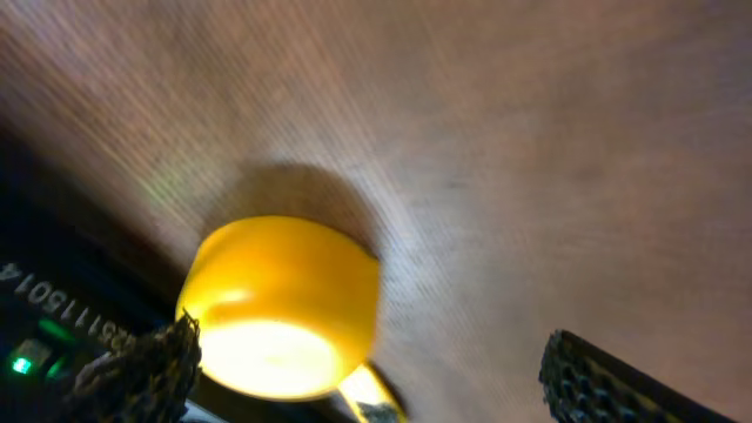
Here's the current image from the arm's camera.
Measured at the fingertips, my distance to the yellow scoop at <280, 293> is 3.0 centimetres.
